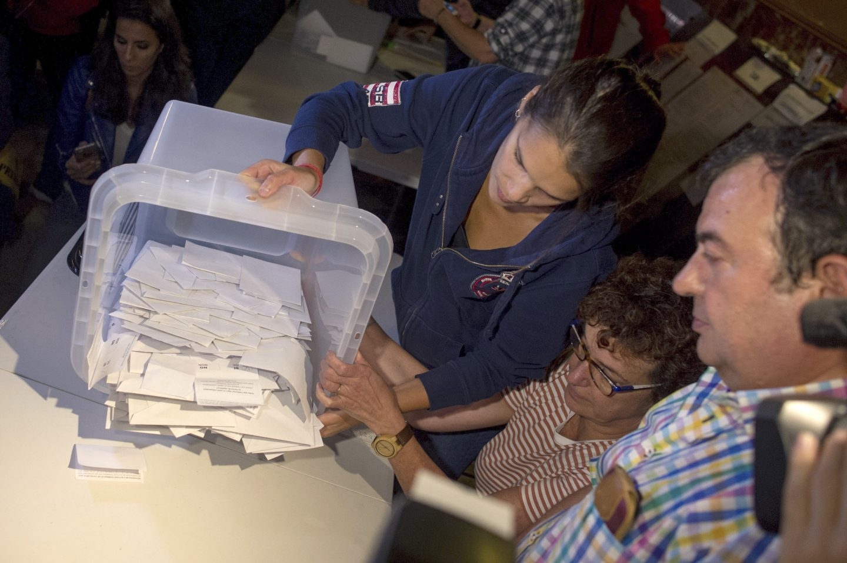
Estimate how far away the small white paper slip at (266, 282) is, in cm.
133.3
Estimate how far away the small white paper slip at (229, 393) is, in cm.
122.5
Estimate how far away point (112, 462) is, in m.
1.220
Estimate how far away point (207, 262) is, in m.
1.300
